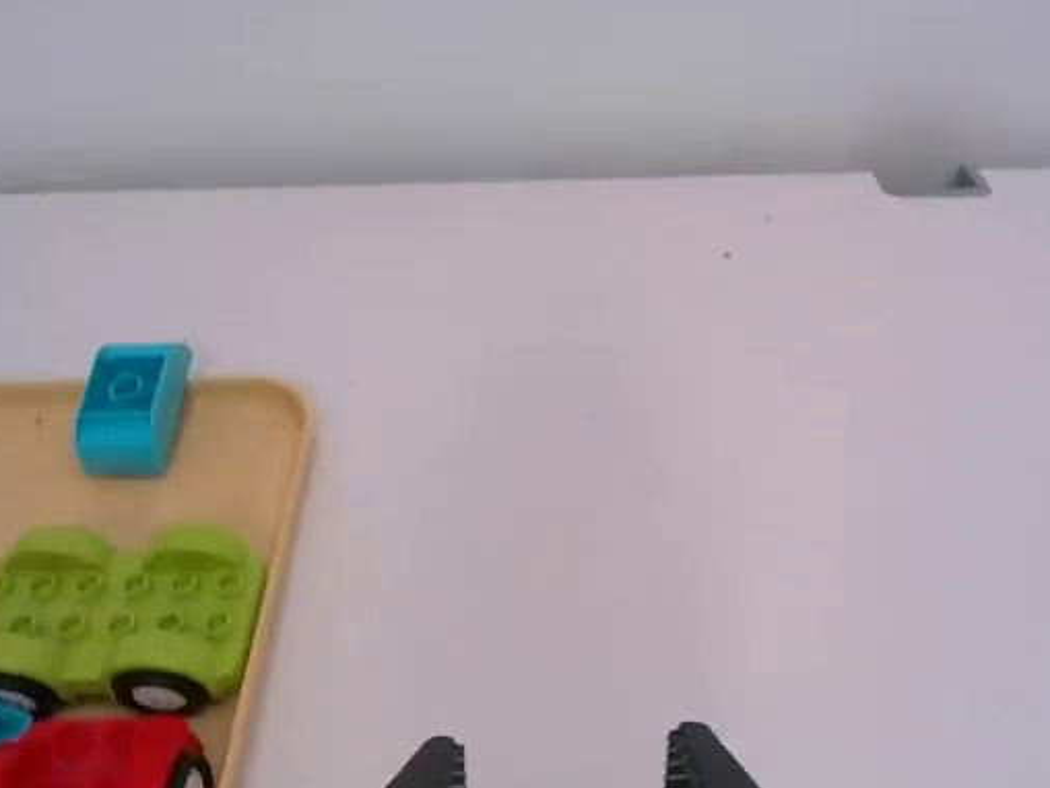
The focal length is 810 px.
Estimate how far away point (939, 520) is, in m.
0.322
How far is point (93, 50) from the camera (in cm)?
45.3
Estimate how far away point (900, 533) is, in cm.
31.8
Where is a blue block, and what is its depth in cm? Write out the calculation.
Position in the image: (133, 407)
Edge pixels: (134, 345), (134, 475)
Size in the image = 475 − 345 = 130 px
Real size ≈ 5.7 cm
Depth = focal length × real size / size in the image = 810 × 5.7 / 130 = 35.5 cm
